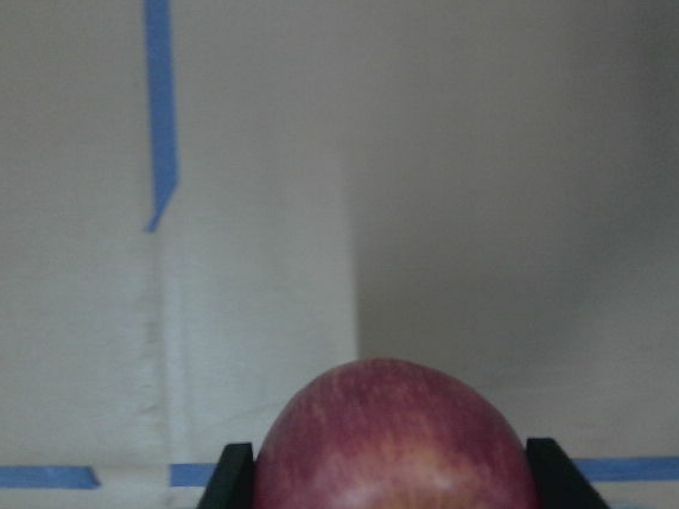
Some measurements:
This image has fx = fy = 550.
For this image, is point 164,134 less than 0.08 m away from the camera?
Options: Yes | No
No

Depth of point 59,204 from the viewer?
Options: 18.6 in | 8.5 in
8.5 in

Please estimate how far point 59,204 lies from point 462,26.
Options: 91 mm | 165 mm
165 mm

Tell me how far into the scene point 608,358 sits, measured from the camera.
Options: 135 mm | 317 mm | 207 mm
207 mm

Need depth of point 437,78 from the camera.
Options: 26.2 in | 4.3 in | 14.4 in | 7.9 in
7.9 in

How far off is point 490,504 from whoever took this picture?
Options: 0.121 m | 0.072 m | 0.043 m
0.121 m

